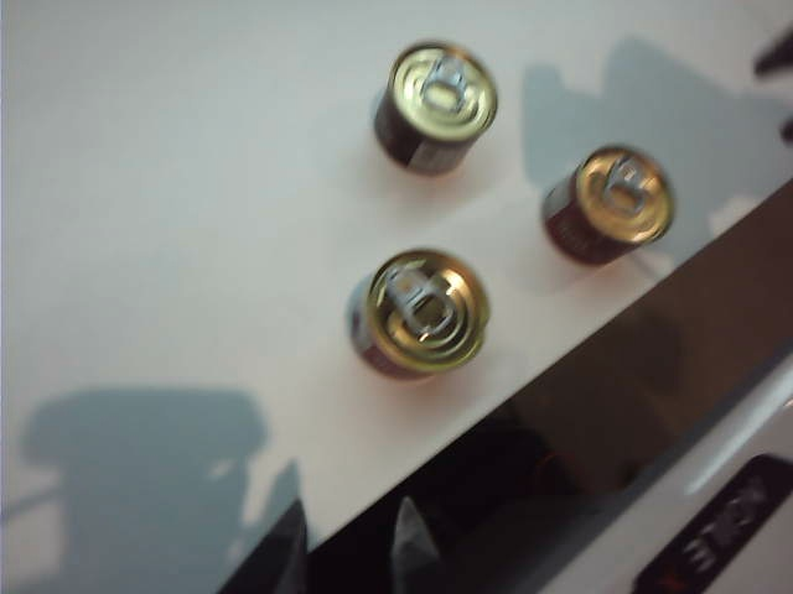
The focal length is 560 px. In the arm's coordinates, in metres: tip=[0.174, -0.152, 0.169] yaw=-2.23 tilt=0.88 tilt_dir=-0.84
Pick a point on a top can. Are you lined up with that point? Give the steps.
Top can: at (441, 89)
Spot straight below the gripper: (304, 510)
Gap right in the picture ≈ 0.046 m
Gap up in the picture ≈ 0.187 m
Picture right, in the arm's axes = (cos(yaw), sin(yaw)) = (cos(-2.23), sin(-2.23)) = (-0.612, -0.790)
Picture up, in the arm's axes = (-sin(yaw), cos(yaw)) = (0.790, -0.612)
Move = gap right * picture right + gap up * picture up = 0.046 * (-0.612, -0.790) + 0.187 * (0.790, -0.612) = (0.120, -0.151) m
Goal = tip + move = (0.174, -0.152) + (0.120, -0.151) = (0.294, -0.303) m
Length of the move = sqrt(0.120^2 + (-0.151)^2) = 0.193 m
Lined up (within 0.02 m)? 0.193 >= 0.02, so no
